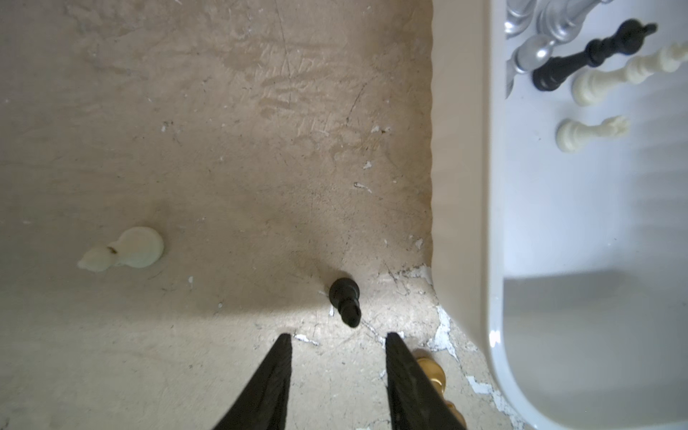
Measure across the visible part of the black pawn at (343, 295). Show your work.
Real size: about 2.6 cm
Opposite edges: (342, 277), (346, 324)
Size in pixels = sqrt((346 - 342)^2 + (324 - 277)^2) = 47 px
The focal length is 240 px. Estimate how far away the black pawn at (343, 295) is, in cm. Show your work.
Depth = focal length * real size / size in pixels = 240 * 2.6 / 47 = 13.3 cm
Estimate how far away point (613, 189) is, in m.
0.158
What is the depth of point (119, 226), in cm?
12.6
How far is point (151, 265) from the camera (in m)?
0.129
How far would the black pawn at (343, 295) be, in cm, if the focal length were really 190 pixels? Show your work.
Depth = focal length * real size / size in pixels = 190 * 2.6 / 47 = 10.5 cm
